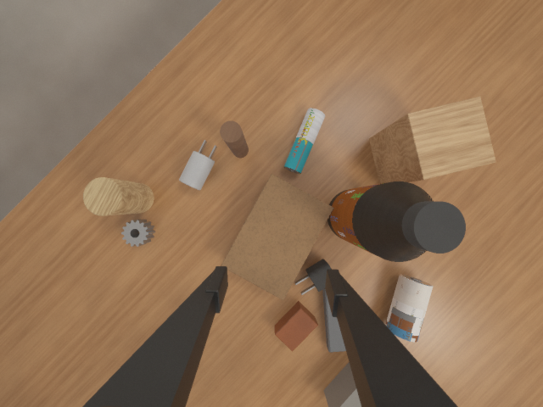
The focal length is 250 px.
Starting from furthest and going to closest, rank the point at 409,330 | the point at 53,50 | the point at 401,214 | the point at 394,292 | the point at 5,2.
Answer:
the point at 53,50 → the point at 5,2 → the point at 394,292 → the point at 409,330 → the point at 401,214

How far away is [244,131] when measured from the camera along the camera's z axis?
0.291m

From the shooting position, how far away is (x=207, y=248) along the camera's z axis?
0.954 feet

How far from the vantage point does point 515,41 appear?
0.295m

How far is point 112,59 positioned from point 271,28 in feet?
1.540

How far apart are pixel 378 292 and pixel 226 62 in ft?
1.053

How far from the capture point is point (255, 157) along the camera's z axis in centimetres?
29.1

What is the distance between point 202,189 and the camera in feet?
0.954

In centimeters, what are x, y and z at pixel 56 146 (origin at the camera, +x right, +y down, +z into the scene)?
(-53.9, -14.4, 63.1)

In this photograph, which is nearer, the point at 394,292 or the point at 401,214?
the point at 401,214

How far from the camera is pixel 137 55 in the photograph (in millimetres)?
612

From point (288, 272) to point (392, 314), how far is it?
0.410ft

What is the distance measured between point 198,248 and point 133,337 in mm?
127

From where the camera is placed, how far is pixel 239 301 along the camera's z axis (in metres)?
0.291

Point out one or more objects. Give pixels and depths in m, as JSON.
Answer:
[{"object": "plug", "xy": [316, 275], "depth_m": 0.265}, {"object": "bottle", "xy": [396, 221], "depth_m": 0.163}, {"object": "box", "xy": [277, 236], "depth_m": 0.262}, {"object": "cylinder", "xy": [234, 138], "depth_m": 0.217}, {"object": "battery", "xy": [305, 141], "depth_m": 0.271}, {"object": "block", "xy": [295, 326], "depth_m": 0.270}]

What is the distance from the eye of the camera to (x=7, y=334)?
0.946 ft

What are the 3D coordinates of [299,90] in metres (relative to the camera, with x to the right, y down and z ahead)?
(0.032, -0.131, 0.292)

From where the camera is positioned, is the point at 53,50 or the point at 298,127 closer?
the point at 298,127
